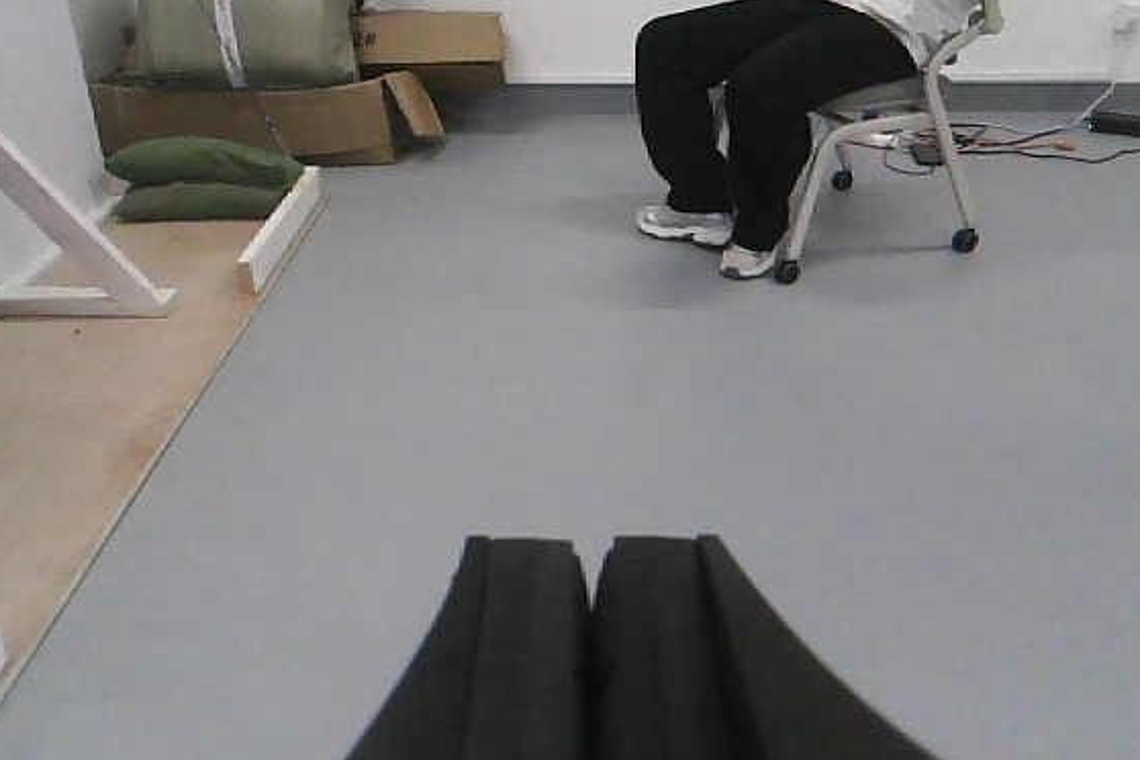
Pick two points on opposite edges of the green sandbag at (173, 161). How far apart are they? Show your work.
Physical size ≈ 47.4 cm
Opposite edges: (105, 160), (297, 163)
Apparent size = √((297 - 105)² + (163 - 160)²) = 192 px
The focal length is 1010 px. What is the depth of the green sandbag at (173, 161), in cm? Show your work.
Depth = focal length × physical size / apparent size = 1010 × 47.4 / 192 = 249.3 cm
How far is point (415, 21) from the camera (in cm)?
320.2
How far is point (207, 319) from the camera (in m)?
2.14
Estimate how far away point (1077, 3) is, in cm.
338.5
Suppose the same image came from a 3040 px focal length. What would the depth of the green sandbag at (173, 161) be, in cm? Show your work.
Depth = focal length × physical size / apparent size = 3040 × 47.4 / 192 = 750.5 cm
